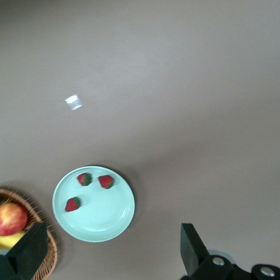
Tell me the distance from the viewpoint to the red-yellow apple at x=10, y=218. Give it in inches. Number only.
19.5
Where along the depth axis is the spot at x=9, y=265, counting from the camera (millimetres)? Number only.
98
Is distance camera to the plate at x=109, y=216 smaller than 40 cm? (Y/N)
N
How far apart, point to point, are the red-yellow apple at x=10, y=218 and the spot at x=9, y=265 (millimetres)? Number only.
479
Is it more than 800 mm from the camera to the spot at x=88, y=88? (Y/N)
N
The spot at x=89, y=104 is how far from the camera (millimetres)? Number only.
520
